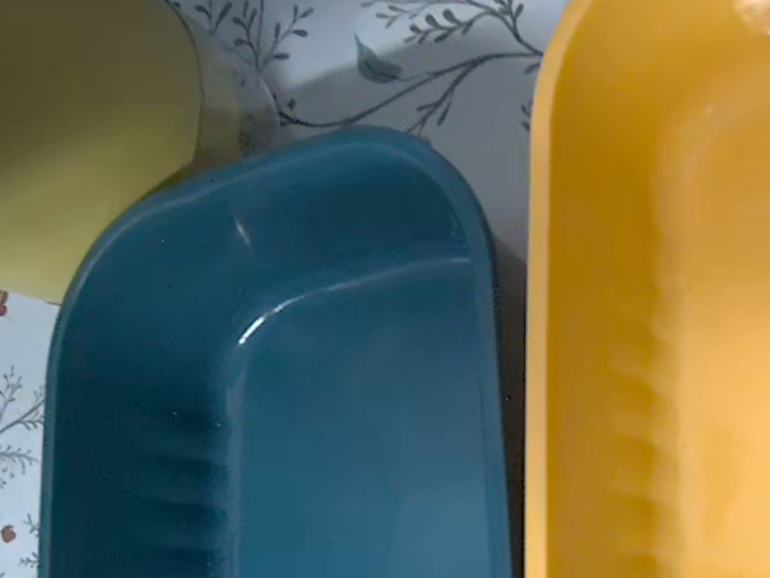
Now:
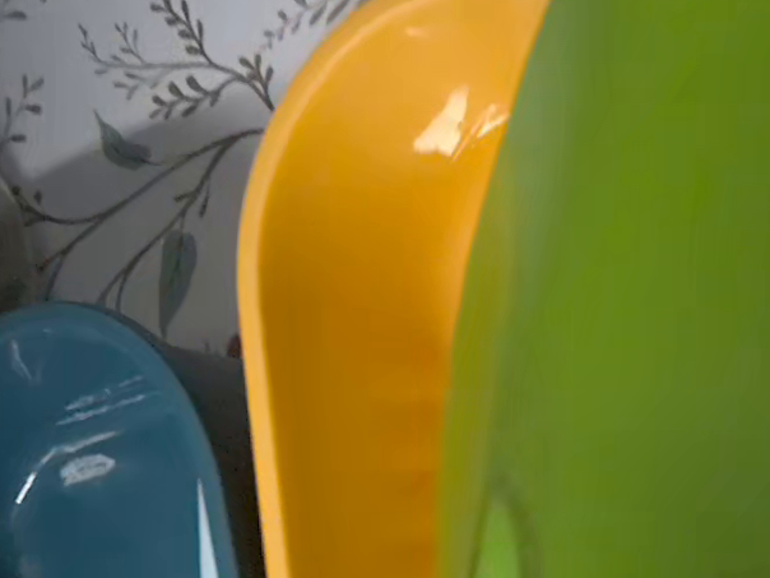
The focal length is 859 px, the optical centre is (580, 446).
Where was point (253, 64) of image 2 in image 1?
[505, 1]
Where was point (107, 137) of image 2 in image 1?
[363, 56]
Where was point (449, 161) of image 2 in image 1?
[694, 60]
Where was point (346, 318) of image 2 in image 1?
[599, 169]
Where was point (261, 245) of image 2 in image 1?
[557, 82]
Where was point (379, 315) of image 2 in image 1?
[619, 179]
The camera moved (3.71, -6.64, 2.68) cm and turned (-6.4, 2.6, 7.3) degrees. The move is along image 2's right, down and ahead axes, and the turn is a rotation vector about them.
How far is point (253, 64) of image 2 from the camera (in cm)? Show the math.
Same point in image 1: (505, 1)
Lens distortion: small, but non-square pixels can throw off triangulation
Depth ≈ 25.3 cm
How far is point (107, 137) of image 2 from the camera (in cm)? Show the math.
Same point in image 1: (363, 56)
Lens distortion: small, but non-square pixels can throw off triangulation
Depth ≈ 27.5 cm
